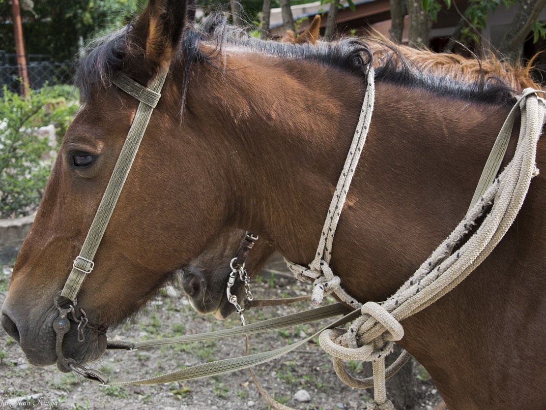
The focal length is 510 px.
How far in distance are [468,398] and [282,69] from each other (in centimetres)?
121

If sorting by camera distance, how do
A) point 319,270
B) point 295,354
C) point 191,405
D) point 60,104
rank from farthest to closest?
point 60,104, point 295,354, point 191,405, point 319,270

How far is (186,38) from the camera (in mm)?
1644

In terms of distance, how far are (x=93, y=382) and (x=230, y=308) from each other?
1.87 metres

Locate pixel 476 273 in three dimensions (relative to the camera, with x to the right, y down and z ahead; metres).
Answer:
(0.61, 0.21, 1.51)

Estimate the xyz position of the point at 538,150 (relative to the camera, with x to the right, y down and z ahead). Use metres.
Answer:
(0.80, -0.16, 1.51)

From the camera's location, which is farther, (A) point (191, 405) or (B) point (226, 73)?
(A) point (191, 405)

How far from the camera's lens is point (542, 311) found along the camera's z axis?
1441 millimetres

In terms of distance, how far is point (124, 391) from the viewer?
3539 mm

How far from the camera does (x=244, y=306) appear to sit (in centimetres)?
234

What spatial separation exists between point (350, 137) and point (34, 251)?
1.10 m

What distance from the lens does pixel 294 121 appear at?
62.1 inches

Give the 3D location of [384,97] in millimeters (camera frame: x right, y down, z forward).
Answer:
(356, -344, 1620)

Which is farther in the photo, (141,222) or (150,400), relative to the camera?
(150,400)

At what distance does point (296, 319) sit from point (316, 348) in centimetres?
234

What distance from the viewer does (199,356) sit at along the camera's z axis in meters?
4.00

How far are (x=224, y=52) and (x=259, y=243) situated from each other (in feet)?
2.99

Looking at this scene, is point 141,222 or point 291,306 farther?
point 291,306

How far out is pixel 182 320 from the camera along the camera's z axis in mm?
4490

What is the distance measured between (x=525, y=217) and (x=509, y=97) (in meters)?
0.43

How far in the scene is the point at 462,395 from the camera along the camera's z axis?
159cm

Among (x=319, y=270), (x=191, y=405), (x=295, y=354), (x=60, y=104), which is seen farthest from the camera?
(x=60, y=104)

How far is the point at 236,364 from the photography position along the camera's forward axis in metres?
1.94
